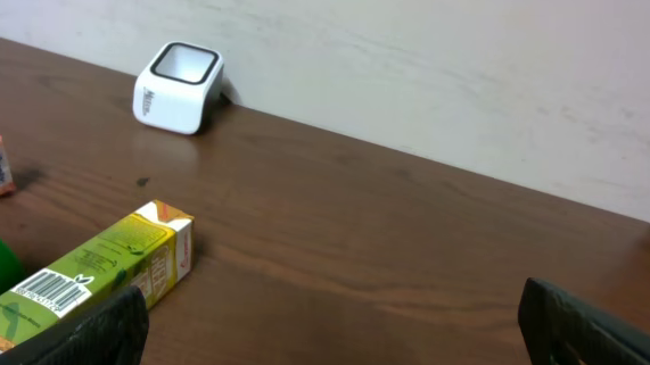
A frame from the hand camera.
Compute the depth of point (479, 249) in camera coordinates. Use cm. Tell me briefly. From the viewpoint of this photo, point (479, 249) is 43.7 cm away.
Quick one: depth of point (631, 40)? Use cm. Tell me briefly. Measured from the camera, point (631, 40) is 51.3 cm away.
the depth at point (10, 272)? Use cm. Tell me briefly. The distance between the lens and point (10, 272) is 21.5 cm.
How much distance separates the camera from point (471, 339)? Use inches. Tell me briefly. The depth of point (471, 339) is 12.5 in.
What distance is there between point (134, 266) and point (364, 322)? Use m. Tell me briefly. Going straight from point (134, 266) to point (364, 322) covers 0.180 m.
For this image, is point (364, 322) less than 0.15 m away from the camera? No
